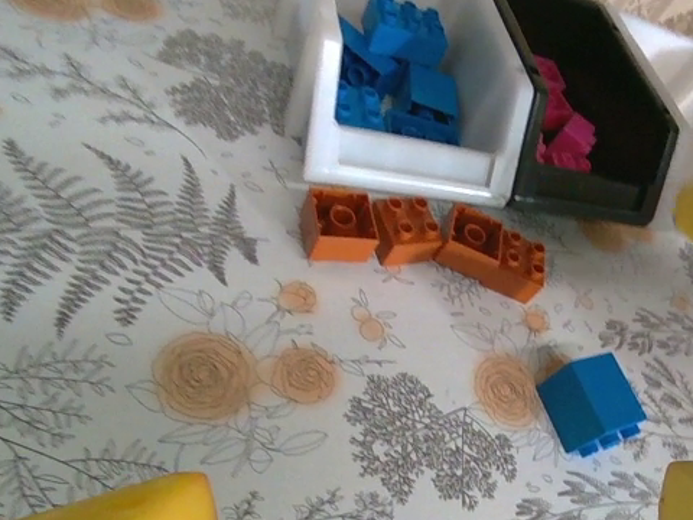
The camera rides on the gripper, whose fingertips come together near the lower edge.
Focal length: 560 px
(1) I need to line up with the loose orange bricks at <410, 228>. How far sideways?
Solution: Approximately 0.011 m to the left.
(2) sideways offset the loose blue brick at <591, 402> vs gripper
Solution: About 0.077 m to the right.
(3) Along the gripper's pointing direction, how far is the fingertip plane from the loose orange bricks at <410, 228>?
Solution: It's 0.207 m.
(4) how far is the hand from the black tray at <588, 202> at the finger tips
Solution: 0.299 m from the fingertips.
(5) What distance separates the loose blue brick at <591, 402> from the camera?
Solution: I'd say 0.272 m.
